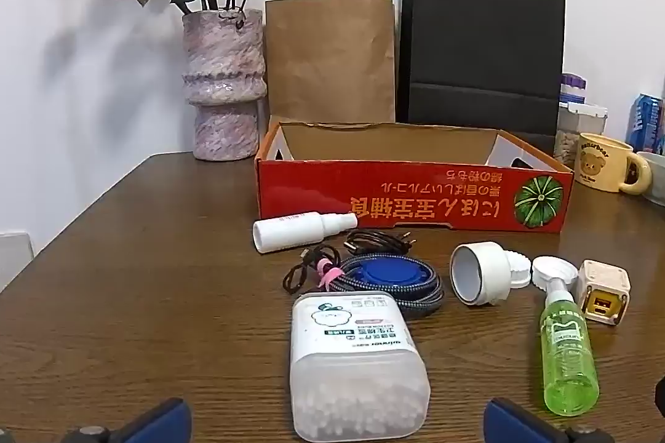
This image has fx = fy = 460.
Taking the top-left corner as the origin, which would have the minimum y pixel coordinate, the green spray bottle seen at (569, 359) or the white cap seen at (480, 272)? the white cap
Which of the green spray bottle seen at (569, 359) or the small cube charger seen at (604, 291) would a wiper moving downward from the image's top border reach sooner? the small cube charger
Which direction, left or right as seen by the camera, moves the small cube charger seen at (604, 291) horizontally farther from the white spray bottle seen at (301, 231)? right
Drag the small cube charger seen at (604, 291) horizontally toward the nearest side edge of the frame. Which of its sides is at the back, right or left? left
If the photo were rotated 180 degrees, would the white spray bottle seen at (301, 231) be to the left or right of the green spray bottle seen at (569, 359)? right
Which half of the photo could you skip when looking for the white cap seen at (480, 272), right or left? left
